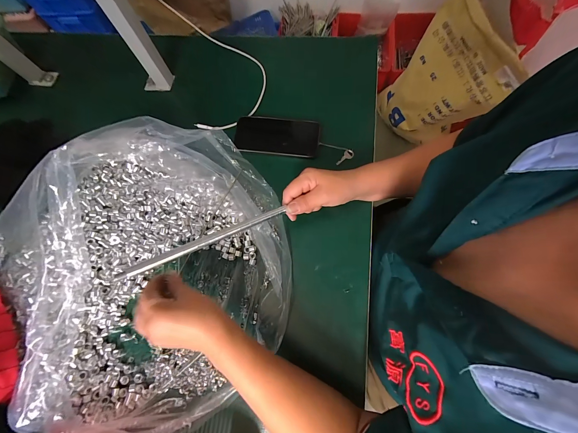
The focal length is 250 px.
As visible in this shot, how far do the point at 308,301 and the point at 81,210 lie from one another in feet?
1.333

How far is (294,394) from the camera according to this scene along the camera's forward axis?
0.916 feet

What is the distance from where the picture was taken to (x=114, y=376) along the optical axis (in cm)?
36.6

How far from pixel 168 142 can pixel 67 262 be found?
25.1 cm

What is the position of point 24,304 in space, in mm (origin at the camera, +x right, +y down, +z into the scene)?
(-403, 134, 374)

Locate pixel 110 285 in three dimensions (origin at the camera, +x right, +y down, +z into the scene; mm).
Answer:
(-288, 111, 395)

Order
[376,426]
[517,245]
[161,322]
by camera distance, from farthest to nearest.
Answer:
[161,322] → [376,426] → [517,245]

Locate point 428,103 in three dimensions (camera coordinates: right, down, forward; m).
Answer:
(0.558, -0.453, 0.983)

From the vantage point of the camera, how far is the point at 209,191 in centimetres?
43.1

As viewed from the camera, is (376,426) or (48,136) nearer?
(376,426)

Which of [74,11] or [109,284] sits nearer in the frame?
[109,284]

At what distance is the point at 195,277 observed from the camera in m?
0.409

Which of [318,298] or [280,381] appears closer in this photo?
[280,381]

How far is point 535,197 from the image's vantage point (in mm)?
160

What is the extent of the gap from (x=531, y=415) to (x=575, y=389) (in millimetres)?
23

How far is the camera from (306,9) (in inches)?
51.89

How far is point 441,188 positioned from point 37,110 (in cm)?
81.2

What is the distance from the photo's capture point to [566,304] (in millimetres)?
130

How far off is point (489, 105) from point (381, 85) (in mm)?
554

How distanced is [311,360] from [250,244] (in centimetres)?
19.5

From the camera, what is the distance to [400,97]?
1.064 meters

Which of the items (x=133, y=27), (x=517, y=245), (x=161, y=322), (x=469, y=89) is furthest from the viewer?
(x=469, y=89)

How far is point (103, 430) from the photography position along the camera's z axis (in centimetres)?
33.4
